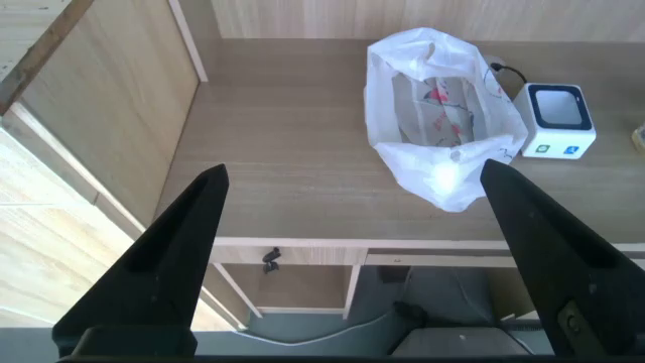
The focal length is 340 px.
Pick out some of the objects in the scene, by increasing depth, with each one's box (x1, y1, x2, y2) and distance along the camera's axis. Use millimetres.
white electronic device: [513, 83, 596, 159]; 520 mm
white plastic bag: [364, 28, 527, 212]; 597 mm

